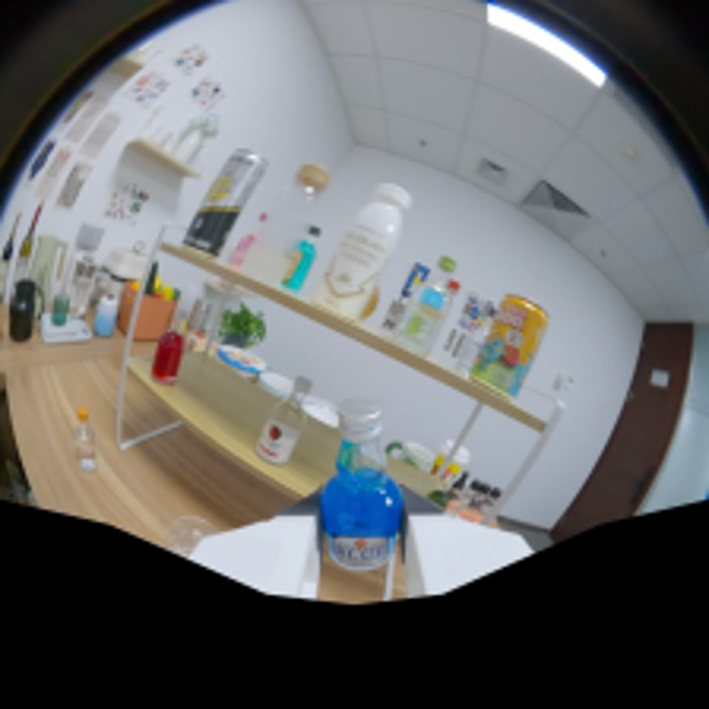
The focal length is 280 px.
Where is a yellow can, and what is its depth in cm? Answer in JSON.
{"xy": [511, 349], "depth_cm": 21.8}
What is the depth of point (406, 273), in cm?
201.4
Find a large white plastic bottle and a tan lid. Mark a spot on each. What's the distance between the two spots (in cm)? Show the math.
Large white plastic bottle: pixel (349, 286), depth ≈ 24.8 cm
Tan lid: pixel (314, 175), depth ≈ 25.0 cm
Offset across the image ≈ 13.6 cm
Depth offset = 25.0 - 24.8 = 0.2 cm
Straight-line distance = √(offset across the image² + depth offset²) = √(13.6² + 0.2²) = 13.6 cm
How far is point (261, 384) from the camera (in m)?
0.672
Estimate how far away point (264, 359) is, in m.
2.221
